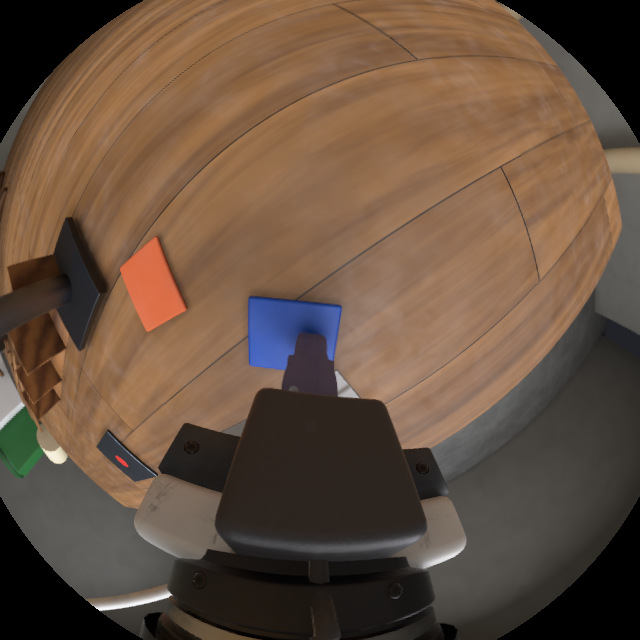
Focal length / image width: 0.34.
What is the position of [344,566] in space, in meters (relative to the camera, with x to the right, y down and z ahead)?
(0.004, 0.041, 0.020)

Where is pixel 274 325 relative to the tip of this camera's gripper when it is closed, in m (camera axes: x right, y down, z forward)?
(-0.027, -0.014, -0.005)

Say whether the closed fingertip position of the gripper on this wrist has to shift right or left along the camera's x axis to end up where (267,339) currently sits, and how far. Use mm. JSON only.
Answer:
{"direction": "left", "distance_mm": 34}

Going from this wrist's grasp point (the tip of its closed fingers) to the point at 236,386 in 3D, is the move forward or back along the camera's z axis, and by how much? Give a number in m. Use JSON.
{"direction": "forward", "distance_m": 0.020}

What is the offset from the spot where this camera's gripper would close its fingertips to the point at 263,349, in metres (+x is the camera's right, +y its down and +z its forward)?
(-0.038, 0.005, 0.001)

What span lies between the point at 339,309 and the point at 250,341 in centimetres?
7.3

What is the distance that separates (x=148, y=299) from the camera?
15.3cm

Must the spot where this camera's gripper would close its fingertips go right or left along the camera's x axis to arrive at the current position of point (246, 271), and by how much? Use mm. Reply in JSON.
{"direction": "left", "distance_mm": 47}

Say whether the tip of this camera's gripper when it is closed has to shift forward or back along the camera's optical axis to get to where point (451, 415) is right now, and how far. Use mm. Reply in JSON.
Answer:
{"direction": "forward", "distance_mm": 40}

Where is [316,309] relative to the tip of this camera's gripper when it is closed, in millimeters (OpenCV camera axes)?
(4, -25, -9)

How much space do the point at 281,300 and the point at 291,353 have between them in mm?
43

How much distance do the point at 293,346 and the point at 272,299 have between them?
4.0cm

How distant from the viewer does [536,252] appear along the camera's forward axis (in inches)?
5.67

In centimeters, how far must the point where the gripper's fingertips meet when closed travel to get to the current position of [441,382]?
13.7

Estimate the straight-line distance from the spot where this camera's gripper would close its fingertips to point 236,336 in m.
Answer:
0.06

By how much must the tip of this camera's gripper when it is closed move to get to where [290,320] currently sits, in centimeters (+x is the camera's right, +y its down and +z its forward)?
(-1.5, -1.7, -0.6)

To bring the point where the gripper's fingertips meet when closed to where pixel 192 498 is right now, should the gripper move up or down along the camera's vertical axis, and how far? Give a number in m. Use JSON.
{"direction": "down", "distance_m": 0.023}

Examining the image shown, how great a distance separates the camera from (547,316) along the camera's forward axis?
0.17 metres

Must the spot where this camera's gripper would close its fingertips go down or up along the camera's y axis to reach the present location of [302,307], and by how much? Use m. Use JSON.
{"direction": "up", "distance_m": 0.027}

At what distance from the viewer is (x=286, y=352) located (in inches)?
6.69
